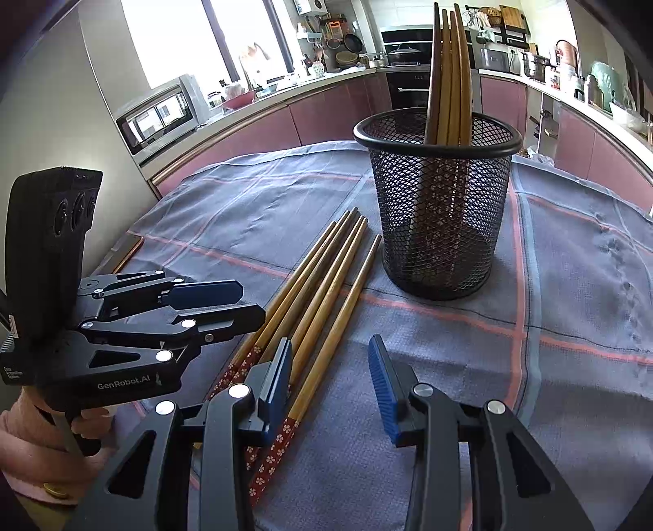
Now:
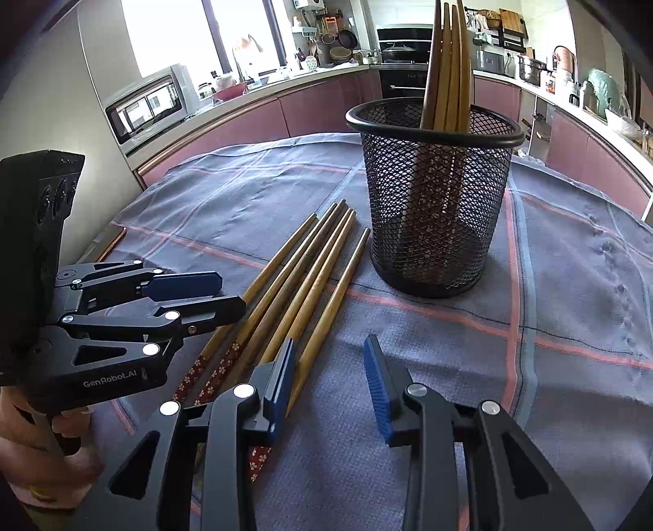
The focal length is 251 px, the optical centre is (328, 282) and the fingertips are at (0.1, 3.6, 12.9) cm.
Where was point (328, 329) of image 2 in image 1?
[342, 332]
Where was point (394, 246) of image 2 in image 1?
[403, 252]
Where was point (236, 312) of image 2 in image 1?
[255, 319]
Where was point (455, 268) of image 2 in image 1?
[461, 272]
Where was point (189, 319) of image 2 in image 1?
[207, 327]
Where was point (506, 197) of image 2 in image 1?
[512, 200]
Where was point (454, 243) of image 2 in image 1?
[459, 248]
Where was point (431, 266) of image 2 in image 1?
[438, 270]
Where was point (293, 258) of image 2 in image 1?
[309, 265]
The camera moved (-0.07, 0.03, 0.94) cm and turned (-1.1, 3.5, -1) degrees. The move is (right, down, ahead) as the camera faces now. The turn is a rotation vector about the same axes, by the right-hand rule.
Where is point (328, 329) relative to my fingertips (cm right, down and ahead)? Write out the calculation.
In image 1: (342, 332)
Lens distortion: small
Without the rotation = (342, 332) rotated by (1.1, -3.5, 1) degrees = (326, 327)
Shift in x = 326 - 328 = -2 px, too small to triangulate
Estimated depth ≈ 13.8 cm
Right of the camera = (x - centre x) · depth / focal length = (328 - 328) · 13.8 / 251 = 0.0 cm
Down from the camera = (y - centre y) · depth / focal length = (329 - 282) · 13.8 / 251 = 2.6 cm
From the fingertips = (right, down, depth) - fingertips = (0.0, 2.6, 13.8) - (0.1, 3.6, 12.9) = (-0.1, -1.0, 0.9) cm
Would the fingertips close on that exact spot? maybe
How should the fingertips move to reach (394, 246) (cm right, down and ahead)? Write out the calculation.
In image 1: (403, 252)
Lens distortion: small
Without the rotation = (403, 252) rotated by (1.1, -3.5, 1) degrees = (387, 249)
Shift in x = 387 - 394 = -7 px, too small to triangulate
Estimated depth ≈ 13.2 cm
Right of the camera ≈ 3.6 cm
Down from the camera ≈ -2.0 cm
From the fingertips = (right, down, depth) - fingertips = (3.6, -2.0, 13.2) - (0.1, 3.6, 12.9) = (3.5, -5.6, 0.3) cm
Would the fingertips close on that exact spot? no
